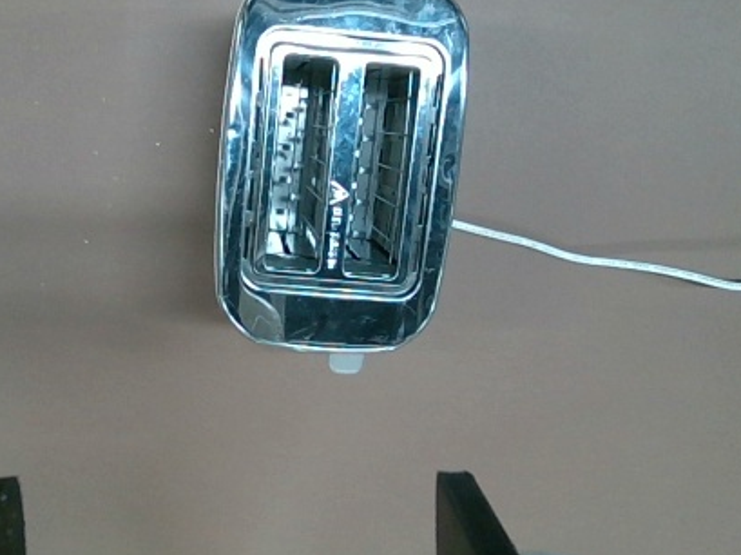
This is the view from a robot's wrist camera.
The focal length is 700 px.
**Question:** Is the toaster on the left or right of the gripper as seen in the photo?
**Answer:** Right

**Question:** How deep is the toaster relative to the fingertips, in the gripper's pointing direction? (in millimeters)
**Answer:** 303mm

